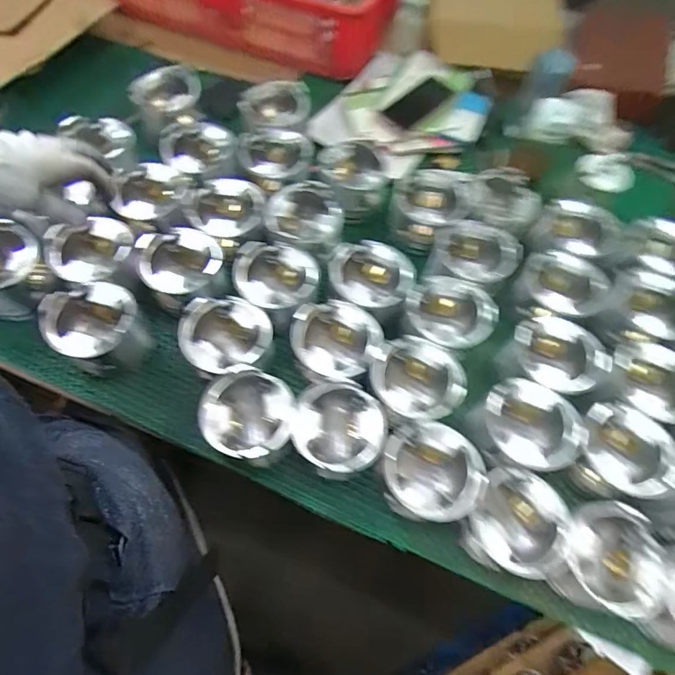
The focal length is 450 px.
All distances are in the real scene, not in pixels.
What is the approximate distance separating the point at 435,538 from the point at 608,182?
0.65 meters

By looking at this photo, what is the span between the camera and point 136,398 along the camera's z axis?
0.65m

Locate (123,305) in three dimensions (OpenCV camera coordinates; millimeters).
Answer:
(-290, -44, 605)

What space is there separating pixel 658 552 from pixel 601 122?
2.448 feet

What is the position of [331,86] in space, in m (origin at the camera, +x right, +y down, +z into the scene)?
(-0.013, -0.533, 0.946)

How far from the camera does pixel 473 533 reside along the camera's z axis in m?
0.53

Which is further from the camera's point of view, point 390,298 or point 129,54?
point 129,54

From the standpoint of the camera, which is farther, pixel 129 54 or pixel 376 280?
pixel 129 54

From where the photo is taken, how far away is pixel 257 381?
596 mm

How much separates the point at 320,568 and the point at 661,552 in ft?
2.65

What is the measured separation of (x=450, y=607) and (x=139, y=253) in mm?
1037

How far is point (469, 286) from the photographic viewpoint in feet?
2.13

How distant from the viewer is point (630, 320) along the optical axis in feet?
2.13

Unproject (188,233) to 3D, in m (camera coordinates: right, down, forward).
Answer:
(-0.219, -0.154, 0.656)

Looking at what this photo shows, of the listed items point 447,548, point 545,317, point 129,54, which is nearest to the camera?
point 447,548

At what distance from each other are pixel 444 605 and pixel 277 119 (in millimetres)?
1127

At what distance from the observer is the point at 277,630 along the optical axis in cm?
112.4

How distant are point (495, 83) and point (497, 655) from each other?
1.17 metres

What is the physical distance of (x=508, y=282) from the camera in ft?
2.15

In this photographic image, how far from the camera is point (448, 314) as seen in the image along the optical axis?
26.42 inches

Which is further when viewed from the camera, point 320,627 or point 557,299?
point 320,627

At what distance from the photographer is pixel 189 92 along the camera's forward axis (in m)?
0.78

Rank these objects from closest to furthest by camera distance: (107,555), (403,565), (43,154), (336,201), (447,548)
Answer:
(107,555), (43,154), (447,548), (336,201), (403,565)
